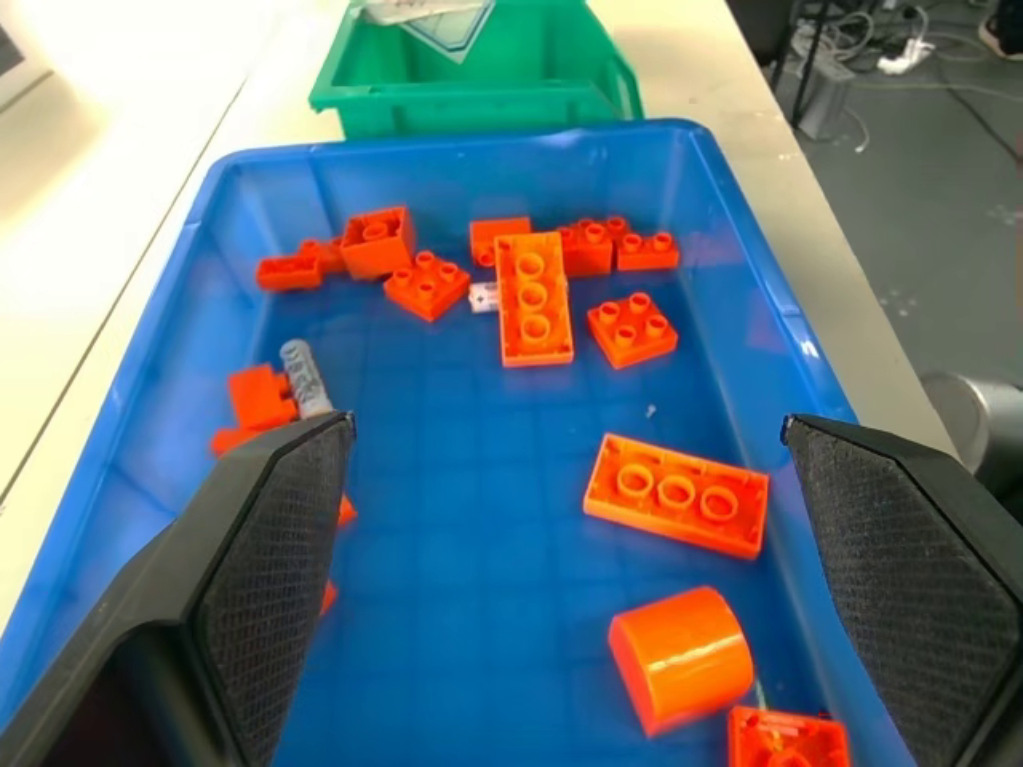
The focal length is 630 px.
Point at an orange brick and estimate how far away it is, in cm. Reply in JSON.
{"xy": [708, 504], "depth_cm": 21.8}
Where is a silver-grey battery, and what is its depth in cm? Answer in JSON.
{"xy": [296, 355], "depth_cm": 26.3}
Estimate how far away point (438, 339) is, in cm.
28.2
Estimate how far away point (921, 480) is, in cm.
6.8
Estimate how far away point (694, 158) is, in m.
0.274
